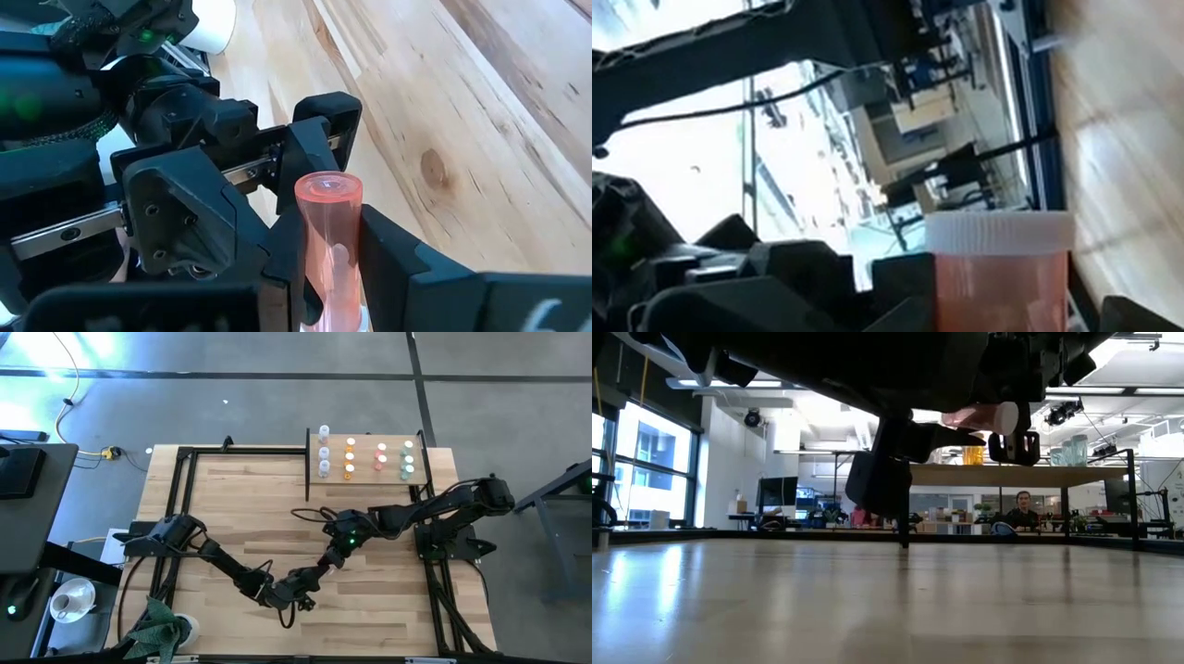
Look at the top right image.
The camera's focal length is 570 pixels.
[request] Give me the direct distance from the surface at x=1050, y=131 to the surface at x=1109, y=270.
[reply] 155 mm
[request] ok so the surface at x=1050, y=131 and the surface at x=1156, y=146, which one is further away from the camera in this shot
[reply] The surface at x=1050, y=131
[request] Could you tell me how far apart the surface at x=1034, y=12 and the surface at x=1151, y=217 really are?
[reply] 199 mm
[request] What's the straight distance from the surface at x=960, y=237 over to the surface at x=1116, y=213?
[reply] 410 mm
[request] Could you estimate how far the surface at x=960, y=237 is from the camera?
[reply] 97 mm
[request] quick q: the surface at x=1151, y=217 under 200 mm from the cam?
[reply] No
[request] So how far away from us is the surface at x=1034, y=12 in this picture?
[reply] 472 mm
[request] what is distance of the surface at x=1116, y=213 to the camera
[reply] 463 mm
